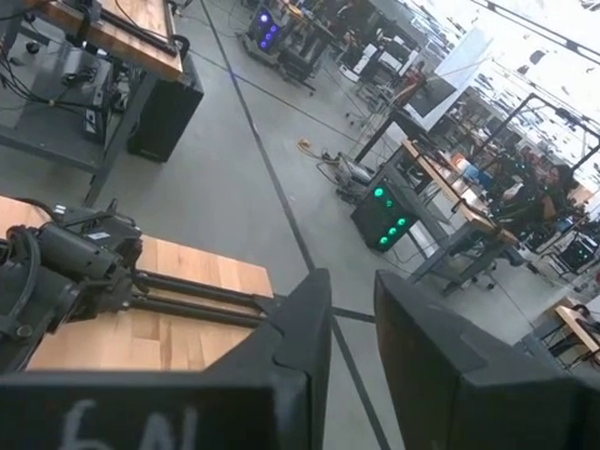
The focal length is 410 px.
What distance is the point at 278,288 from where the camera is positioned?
2607mm

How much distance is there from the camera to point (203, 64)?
4.993 m

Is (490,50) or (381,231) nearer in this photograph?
(381,231)

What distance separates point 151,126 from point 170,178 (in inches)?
14.86

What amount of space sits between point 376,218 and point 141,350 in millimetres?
3403

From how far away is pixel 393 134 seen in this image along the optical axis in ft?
16.416

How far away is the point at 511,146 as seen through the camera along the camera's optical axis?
4.144 meters

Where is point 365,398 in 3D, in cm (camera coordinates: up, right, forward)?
(-102.5, 38.9, 238.8)

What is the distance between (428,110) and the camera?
4.304 metres

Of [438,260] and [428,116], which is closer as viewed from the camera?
[438,260]

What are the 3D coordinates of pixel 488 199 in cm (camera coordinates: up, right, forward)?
(23.0, 168.6, 358.9)

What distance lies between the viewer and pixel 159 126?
8.502ft

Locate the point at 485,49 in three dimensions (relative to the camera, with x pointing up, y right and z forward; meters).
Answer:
(2.008, 2.121, 4.550)

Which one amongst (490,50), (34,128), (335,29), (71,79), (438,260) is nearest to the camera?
(34,128)

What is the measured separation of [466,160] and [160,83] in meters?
2.703

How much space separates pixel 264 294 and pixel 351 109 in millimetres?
5025

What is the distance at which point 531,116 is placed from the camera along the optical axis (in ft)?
14.672

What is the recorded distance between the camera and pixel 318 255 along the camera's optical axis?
3231 mm

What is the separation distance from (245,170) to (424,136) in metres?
1.805

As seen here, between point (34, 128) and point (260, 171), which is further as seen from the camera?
point (260, 171)

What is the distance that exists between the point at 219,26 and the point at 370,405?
18.110ft

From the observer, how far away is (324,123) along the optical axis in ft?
18.109

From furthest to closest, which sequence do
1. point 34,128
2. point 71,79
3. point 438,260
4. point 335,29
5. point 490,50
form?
point 335,29 → point 490,50 → point 438,260 → point 71,79 → point 34,128
